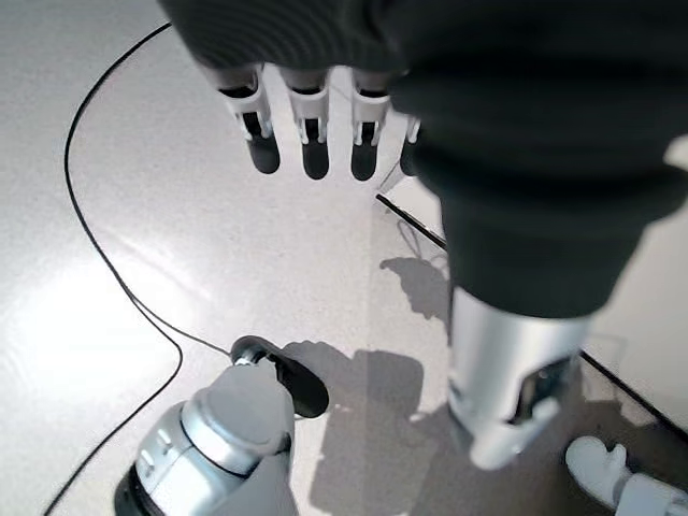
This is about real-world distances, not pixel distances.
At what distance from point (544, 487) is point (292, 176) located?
0.752 metres

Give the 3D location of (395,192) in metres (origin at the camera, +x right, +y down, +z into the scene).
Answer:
(0.105, -0.166, 0.604)

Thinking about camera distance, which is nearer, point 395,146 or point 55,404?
point 55,404

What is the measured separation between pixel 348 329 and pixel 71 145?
0.563 meters

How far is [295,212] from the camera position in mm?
622

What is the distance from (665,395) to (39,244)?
43.07 inches

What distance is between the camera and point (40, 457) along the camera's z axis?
46.5 cm

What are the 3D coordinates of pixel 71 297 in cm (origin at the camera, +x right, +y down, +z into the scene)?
(-41.4, 2.3, 51.5)

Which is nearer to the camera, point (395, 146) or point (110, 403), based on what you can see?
point (110, 403)

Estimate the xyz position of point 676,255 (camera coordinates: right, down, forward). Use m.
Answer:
(0.390, -0.031, 0.378)

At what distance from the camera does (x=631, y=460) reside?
0.643 m

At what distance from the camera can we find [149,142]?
1.927 feet

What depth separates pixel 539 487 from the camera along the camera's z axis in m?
0.609

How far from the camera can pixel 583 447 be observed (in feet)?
2.074

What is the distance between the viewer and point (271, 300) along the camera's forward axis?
22.79 inches

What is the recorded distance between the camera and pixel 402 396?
59.4cm

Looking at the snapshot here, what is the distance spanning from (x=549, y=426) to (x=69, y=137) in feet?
3.340

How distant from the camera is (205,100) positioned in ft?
2.056

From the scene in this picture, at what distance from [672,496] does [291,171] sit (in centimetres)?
84.2

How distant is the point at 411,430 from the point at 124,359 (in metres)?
0.488
